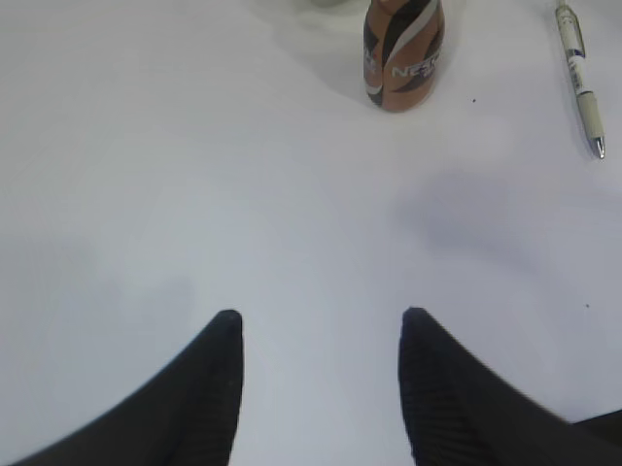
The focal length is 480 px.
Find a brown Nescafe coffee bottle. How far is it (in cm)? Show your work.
Location: (404, 29)
Endpoints: (364, 55), (438, 55)
Size in the image = 438 - 364 = 74 px
Real size: about 5.2 cm
Distance = focal length * real size / size in the image = 480 * 5.2 / 74 = 33.7 cm
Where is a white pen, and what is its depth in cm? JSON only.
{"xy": [567, 18], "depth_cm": 40.5}
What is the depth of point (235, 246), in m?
0.39
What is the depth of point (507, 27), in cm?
41.6
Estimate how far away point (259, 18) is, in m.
0.45
